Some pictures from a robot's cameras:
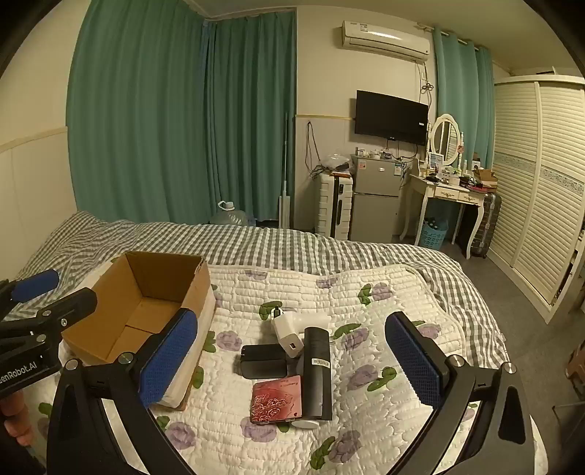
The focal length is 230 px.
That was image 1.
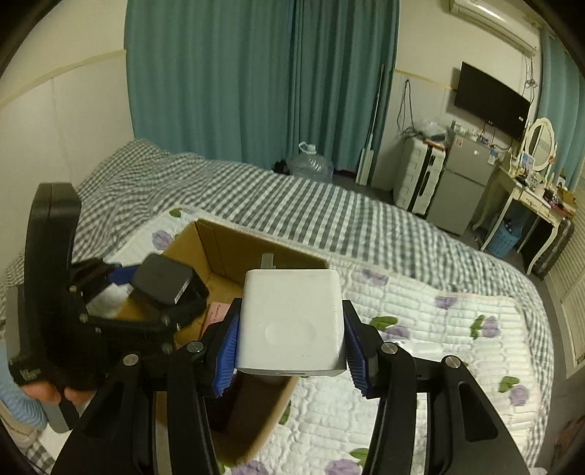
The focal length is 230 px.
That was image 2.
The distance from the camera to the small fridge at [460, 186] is 4.3 feet.
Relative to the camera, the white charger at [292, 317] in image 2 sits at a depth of 0.3 feet.
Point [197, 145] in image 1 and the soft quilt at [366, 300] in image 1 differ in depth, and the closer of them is the soft quilt at [366, 300] in image 1.
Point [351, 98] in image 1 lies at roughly 5.7 feet from the camera.
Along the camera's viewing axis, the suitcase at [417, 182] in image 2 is 4.8 feet out.
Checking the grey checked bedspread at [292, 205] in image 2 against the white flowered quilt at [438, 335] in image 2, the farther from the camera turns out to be the grey checked bedspread.
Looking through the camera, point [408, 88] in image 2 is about 4.4 feet away.
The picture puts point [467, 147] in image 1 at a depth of 5.3 feet.
